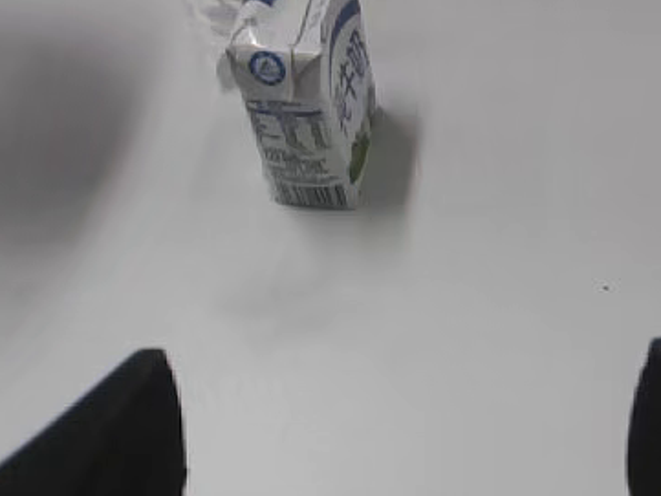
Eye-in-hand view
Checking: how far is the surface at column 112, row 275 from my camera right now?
approximately 40.8 centimetres
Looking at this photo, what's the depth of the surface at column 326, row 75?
approximately 34.2 centimetres
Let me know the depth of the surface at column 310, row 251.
approximately 39.9 centimetres
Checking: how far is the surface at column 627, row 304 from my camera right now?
approximately 36.3 centimetres
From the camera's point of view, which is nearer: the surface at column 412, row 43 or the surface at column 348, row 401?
the surface at column 348, row 401
